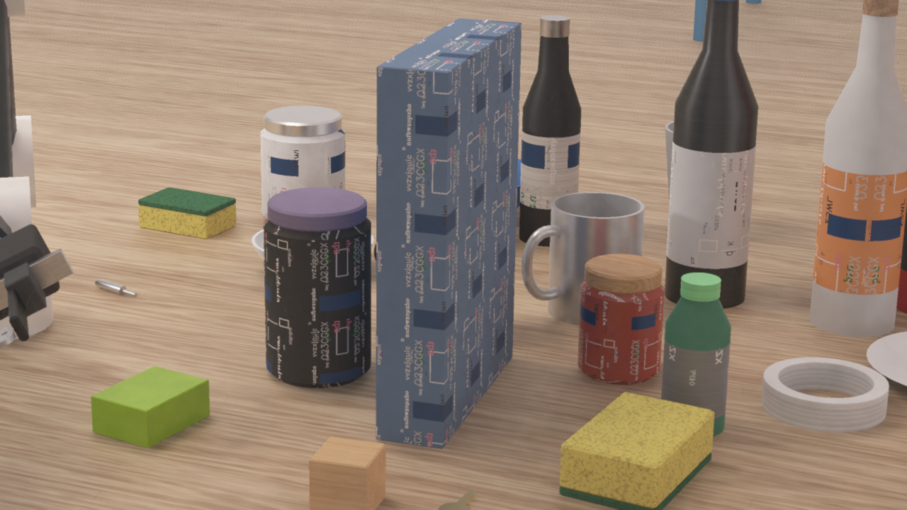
<question>Of the two, the surface at <619, 371> and the block at <347, 475>, which one is farther back?</question>
<answer>The surface at <619, 371></answer>
<question>Of the two, the surface at <124, 281> and the surface at <197, 399>, which one is farther back?</question>
<answer>The surface at <124, 281></answer>
<question>Estimate how far from the lens the surface at <654, 295> is.</question>
<answer>1.46 metres</answer>
<question>Where along the depth axis is the box at <445, 226>, counting from the camera?</question>
<answer>1.30 metres</answer>
